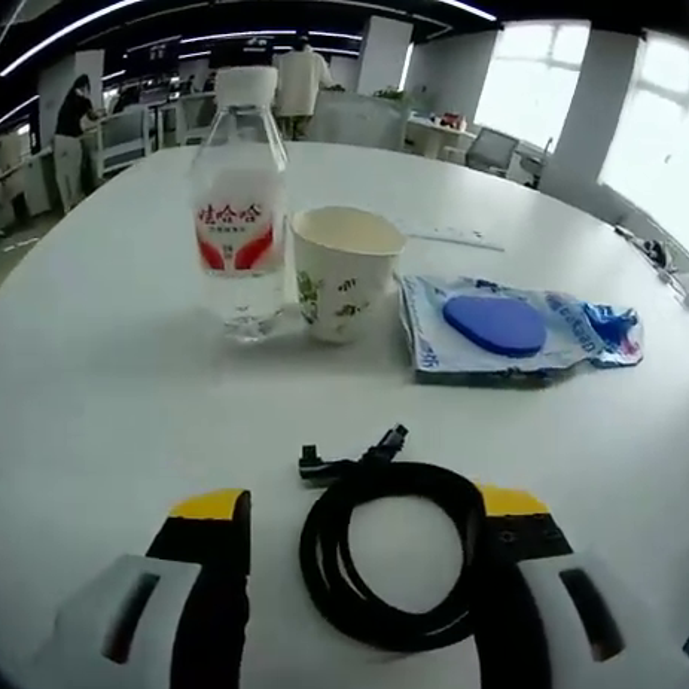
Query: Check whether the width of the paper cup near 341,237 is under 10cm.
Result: yes
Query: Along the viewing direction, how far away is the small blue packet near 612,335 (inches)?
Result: 11.7in
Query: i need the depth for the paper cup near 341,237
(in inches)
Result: 8.3in
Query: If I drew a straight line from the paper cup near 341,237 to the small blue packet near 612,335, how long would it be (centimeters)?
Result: 34.1cm
